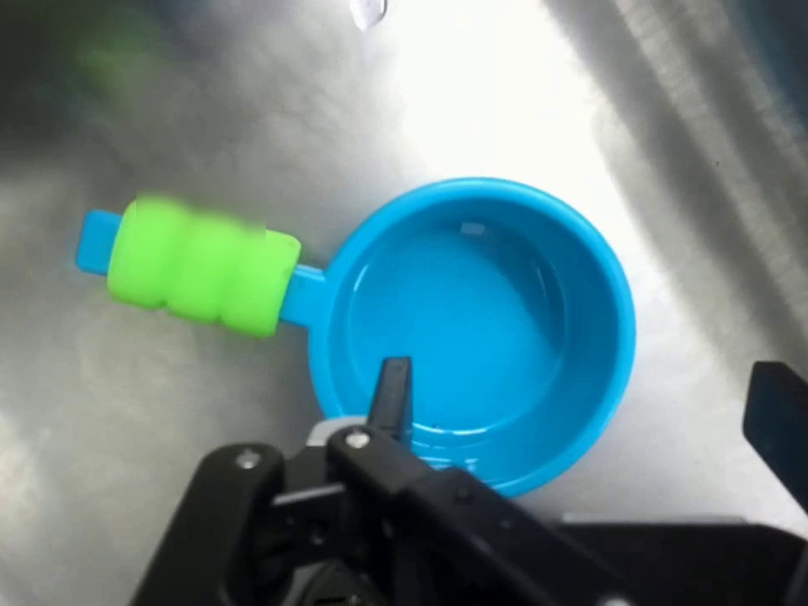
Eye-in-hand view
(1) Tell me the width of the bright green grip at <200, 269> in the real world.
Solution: 3.5 centimetres
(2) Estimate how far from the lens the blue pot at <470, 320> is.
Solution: 24.7 centimetres
